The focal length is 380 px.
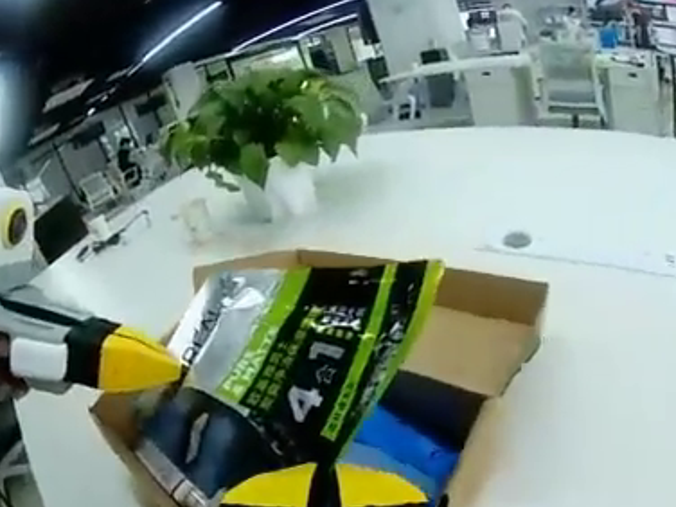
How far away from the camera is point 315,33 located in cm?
543.0

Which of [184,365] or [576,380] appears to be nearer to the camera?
[184,365]

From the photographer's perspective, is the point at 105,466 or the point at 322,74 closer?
the point at 105,466

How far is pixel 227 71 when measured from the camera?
5.867 metres

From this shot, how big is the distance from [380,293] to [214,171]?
64.6 centimetres

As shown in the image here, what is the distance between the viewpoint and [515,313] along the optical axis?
313mm

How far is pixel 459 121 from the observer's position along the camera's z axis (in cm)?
385.2

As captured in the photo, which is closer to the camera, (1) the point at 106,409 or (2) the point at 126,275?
(1) the point at 106,409

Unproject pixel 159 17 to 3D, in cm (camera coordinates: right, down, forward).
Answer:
(-238.2, -337.8, 408.4)

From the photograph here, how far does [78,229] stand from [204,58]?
4.816 m

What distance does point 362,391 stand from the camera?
0.416 feet

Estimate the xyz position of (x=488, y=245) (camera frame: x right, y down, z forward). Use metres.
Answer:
(0.195, -0.014, 0.467)

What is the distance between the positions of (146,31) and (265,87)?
17.836 feet

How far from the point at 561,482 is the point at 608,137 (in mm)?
834

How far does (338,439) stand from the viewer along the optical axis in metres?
0.121

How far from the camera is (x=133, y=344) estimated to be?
0.577 ft

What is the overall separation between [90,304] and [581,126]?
127.40 inches

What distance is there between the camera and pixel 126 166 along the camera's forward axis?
5.509 metres

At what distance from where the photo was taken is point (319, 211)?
0.731m

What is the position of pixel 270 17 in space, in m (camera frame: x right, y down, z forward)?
(-1.065, -4.034, 5.434)

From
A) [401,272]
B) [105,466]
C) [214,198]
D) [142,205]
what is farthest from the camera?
[142,205]

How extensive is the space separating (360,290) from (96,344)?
13.6cm

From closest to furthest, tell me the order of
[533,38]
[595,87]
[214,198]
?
[214,198]
[595,87]
[533,38]
